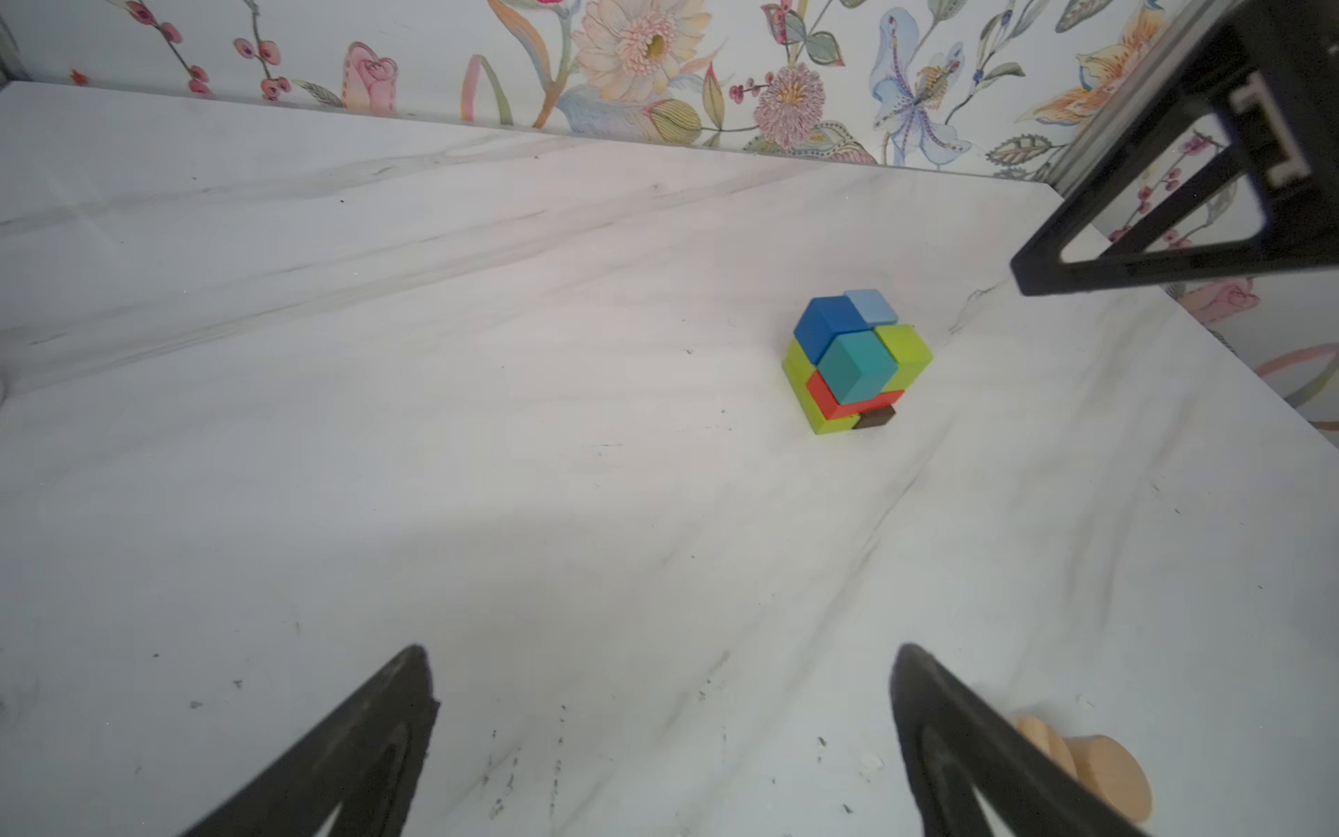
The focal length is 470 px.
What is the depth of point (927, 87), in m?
0.595
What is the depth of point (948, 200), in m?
0.579
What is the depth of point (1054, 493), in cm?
33.9
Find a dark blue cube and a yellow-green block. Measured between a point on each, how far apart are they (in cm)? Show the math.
Dark blue cube: at (830, 318), depth ≈ 30.4 cm
Yellow-green block: at (904, 344), depth ≈ 30.4 cm
Difference in the image plane ≈ 5.0 cm
Depth difference = 30.4 - 30.4 = 0.0 cm
Total distance = sqrt(difference in the image plane^2 + depth difference^2) = sqrt(5.0^2 + 0.0^2) = 5.0 cm
